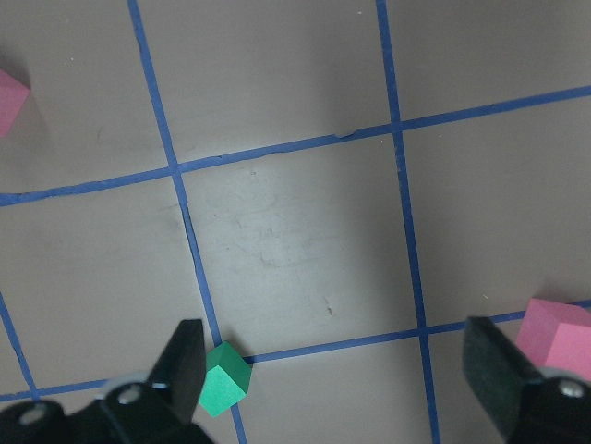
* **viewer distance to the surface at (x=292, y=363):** 520 mm
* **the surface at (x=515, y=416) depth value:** 102 mm
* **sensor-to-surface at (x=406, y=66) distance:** 437 mm
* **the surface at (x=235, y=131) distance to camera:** 455 mm
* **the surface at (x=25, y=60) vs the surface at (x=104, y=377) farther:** the surface at (x=104, y=377)
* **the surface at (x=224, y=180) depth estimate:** 467 mm
